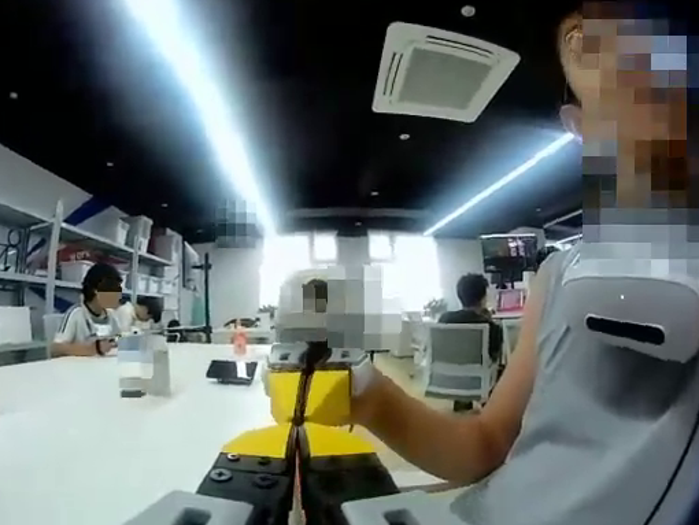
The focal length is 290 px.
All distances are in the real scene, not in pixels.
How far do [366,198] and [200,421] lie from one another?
163.31 inches

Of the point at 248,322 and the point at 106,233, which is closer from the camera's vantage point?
the point at 106,233

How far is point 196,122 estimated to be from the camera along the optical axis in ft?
7.13

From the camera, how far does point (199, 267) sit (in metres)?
2.18

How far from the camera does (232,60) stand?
5.104 ft

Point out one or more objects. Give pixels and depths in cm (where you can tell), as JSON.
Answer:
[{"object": "white table", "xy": [29, 466]}, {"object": "pale cup", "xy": [143, 365]}, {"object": "black phone", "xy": [232, 370], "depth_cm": 85.1}]

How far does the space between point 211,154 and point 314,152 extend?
1125 millimetres

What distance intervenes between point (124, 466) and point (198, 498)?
414 mm

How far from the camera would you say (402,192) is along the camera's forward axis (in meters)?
4.23

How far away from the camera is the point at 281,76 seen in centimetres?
181.7

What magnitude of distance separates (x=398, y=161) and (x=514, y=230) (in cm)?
357.3

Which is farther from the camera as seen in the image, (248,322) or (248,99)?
(248,322)

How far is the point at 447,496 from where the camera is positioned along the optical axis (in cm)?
35.1

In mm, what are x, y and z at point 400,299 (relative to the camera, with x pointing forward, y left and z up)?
(5065, -918, -640)

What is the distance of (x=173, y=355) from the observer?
1.26 m

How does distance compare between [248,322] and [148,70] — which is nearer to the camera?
[148,70]

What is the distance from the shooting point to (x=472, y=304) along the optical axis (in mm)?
1872

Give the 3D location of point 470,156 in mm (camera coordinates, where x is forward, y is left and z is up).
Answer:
(3128, -1491, 1285)
